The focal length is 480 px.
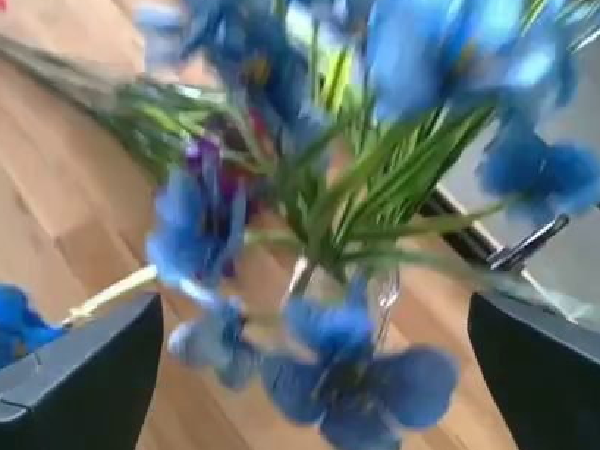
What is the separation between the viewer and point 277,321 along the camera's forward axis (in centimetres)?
36.8

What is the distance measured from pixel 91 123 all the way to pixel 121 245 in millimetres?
126

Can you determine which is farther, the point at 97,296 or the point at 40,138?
the point at 40,138

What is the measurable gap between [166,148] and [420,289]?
0.801 feet

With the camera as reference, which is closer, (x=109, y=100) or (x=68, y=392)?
(x=68, y=392)

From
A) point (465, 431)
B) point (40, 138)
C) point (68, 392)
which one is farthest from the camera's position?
point (40, 138)

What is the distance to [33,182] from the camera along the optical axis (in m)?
0.380

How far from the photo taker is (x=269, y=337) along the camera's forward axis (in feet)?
1.180

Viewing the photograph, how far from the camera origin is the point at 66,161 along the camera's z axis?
396 mm

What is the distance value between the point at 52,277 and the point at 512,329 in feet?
1.117

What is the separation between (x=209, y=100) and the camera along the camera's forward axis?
1.410 ft

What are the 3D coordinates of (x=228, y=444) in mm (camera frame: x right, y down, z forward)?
(-49, 149, 319)

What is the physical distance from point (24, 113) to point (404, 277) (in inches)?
14.22

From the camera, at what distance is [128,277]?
0.358 meters

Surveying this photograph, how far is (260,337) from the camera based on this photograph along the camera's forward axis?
358 millimetres

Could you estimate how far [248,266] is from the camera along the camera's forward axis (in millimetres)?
386

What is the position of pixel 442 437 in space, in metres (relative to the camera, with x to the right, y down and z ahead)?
(0.105, 0.157, 0.353)
